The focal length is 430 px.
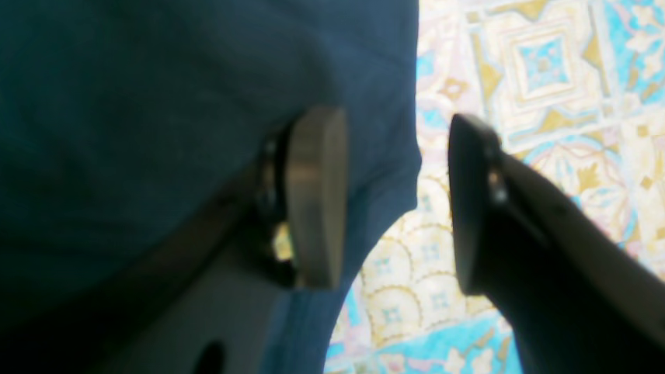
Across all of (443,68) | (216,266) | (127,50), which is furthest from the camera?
(443,68)

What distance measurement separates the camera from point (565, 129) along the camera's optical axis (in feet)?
0.786

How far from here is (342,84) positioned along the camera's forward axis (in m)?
0.208

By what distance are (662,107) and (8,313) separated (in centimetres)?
36.4

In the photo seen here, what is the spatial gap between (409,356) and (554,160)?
14.4cm

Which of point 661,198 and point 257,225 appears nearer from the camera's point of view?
point 257,225

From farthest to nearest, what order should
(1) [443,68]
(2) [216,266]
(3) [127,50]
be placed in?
1. (1) [443,68]
2. (3) [127,50]
3. (2) [216,266]

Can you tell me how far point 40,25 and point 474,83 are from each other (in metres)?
0.212

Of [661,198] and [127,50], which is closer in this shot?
[127,50]

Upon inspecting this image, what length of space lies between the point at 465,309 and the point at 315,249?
179 mm

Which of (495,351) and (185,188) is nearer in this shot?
(185,188)

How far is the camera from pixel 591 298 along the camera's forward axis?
0.057 m

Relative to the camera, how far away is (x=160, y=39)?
0.202 meters

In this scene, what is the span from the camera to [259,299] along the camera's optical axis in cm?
9.3

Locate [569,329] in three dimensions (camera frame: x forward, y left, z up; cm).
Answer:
(6.3, -3.7, -2.2)

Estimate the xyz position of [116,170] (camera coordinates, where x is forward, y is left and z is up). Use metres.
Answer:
(0.205, 0.096, 0.008)

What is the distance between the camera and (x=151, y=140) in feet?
0.675

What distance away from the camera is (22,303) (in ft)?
0.681

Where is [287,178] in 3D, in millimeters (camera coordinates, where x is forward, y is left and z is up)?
(86, 8, 2)

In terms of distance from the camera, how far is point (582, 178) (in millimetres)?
241

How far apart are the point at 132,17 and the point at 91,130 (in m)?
0.054

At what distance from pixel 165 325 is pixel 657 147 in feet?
0.958

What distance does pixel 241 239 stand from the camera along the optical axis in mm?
82
